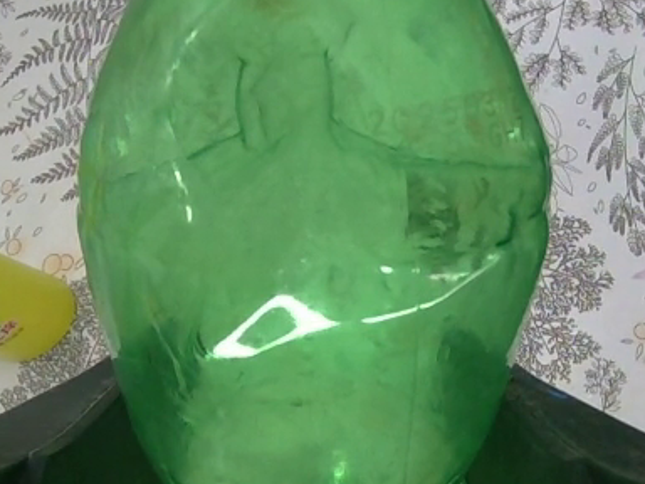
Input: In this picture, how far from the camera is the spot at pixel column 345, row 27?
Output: ~8.4 cm
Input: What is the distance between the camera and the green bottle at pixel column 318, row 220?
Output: ~8.6 cm
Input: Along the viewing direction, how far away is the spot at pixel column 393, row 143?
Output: ~8.7 cm
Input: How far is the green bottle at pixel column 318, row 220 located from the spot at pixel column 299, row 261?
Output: ~0.6 cm
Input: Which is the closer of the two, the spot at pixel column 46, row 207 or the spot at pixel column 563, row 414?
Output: The spot at pixel column 563, row 414
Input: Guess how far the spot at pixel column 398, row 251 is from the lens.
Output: ~8.8 cm
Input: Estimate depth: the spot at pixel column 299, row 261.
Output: ~8.7 cm
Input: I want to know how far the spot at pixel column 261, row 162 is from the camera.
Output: ~8.5 cm
